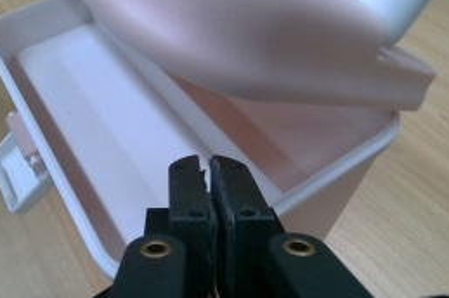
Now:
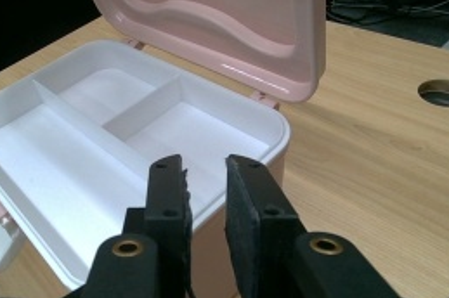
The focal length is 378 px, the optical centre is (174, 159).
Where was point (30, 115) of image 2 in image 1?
[76, 33]
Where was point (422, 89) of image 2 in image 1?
out of view
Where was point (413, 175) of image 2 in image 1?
out of view
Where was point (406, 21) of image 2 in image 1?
out of view
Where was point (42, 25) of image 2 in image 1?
out of view
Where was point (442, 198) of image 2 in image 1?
out of view
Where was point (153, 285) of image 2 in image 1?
on the gripper
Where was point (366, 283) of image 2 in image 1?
on the gripper
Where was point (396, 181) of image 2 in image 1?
out of view
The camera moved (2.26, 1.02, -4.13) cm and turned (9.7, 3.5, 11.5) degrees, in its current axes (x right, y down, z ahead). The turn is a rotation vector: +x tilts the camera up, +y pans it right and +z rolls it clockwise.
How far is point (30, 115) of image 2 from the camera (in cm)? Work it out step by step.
Match in image 1: (76, 33)
Lens distortion: small
Without the rotation = (76, 33) rotated by (-9.7, -3.5, -11.5) degrees = (38, 122)
Shift in x = 38 - 30 = 8 px, too small to triangulate
Estimated depth ≈ 32.2 cm
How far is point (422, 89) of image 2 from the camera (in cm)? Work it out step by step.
Match in image 1: out of view, so can't triangulate
Estimated depth ≈ 43.0 cm
